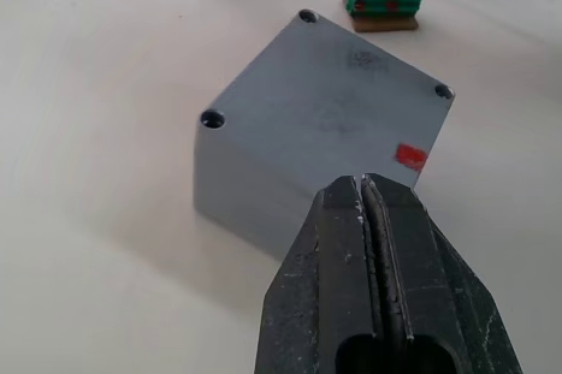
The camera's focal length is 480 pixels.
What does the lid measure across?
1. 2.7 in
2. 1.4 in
1

